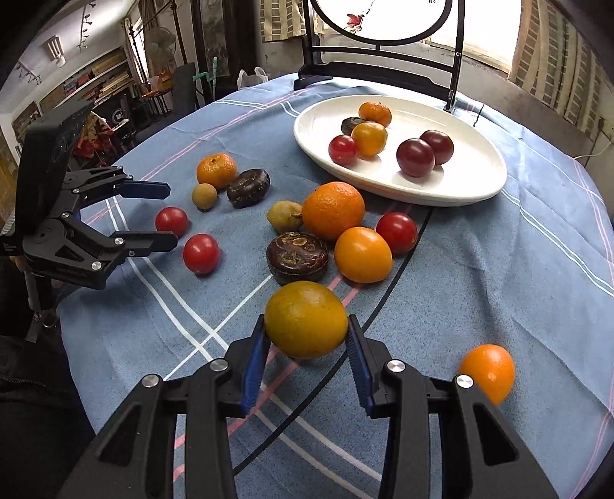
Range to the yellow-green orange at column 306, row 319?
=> Around 99 millimetres
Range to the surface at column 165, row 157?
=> Around 293 millimetres
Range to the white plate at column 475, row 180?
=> Around 199 millimetres
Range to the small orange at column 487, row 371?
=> Around 85 millimetres
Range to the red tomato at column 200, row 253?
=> Around 154 millimetres
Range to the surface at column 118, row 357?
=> Around 119 millimetres
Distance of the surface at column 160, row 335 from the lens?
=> Around 135 millimetres
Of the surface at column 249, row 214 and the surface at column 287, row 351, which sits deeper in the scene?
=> The surface at column 249, row 214
